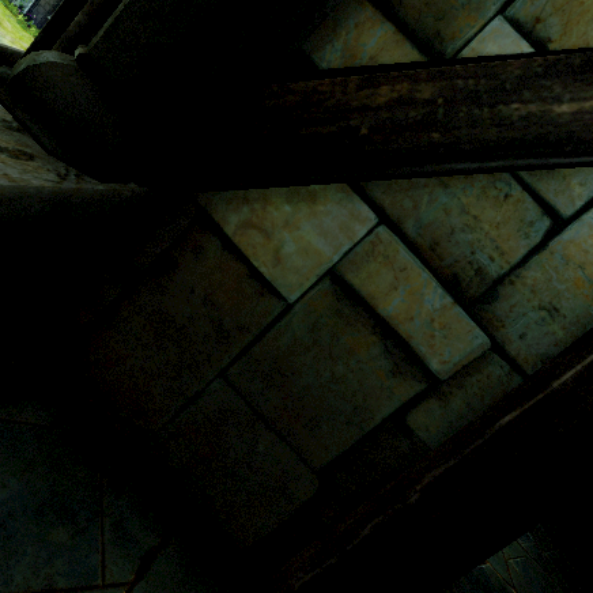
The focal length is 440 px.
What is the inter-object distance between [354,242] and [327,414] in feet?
2.06

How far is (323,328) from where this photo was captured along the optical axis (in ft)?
5.05

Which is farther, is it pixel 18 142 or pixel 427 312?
pixel 427 312

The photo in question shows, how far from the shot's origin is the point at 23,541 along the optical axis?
135cm

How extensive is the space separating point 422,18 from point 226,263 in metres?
1.01

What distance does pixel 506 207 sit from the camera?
1.32 metres

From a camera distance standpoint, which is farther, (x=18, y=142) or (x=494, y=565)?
(x=494, y=565)

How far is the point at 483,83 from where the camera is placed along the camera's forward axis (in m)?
1.23

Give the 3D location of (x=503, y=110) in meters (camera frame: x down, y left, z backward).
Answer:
(-0.56, -0.63, -1.23)

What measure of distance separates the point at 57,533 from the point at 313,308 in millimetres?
1023

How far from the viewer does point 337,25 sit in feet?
4.16

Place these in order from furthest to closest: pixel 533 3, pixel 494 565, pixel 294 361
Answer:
pixel 494 565
pixel 294 361
pixel 533 3

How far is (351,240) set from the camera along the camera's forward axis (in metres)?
1.45

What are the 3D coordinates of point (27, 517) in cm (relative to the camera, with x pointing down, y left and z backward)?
(64, 78, -140)

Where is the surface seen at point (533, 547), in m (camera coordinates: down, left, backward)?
(2.60, -2.51, -4.64)

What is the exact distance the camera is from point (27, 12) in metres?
21.3

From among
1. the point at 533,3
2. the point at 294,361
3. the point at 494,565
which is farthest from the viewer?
the point at 494,565

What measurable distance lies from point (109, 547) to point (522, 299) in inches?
60.8

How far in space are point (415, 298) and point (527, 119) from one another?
2.14 feet

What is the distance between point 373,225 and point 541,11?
79 cm

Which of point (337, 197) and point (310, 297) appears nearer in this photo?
point (337, 197)

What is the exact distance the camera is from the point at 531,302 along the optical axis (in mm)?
1365

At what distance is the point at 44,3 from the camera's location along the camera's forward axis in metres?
20.9
